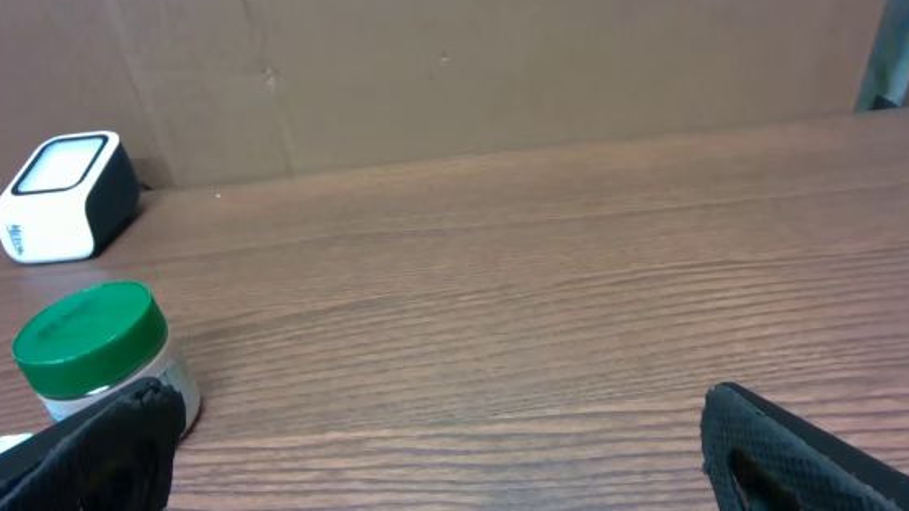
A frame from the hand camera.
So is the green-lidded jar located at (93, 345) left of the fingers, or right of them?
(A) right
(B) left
(B) left
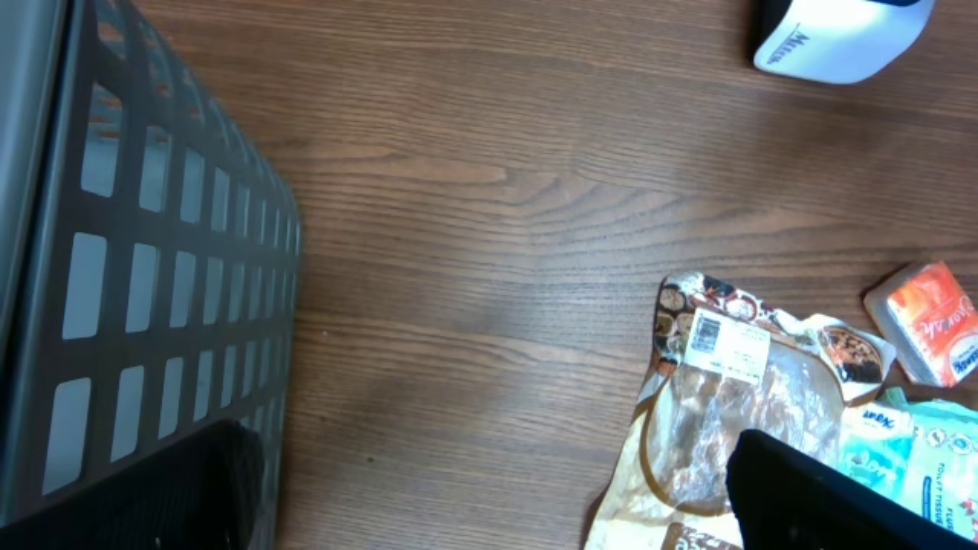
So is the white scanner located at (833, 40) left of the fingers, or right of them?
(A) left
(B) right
(B) right
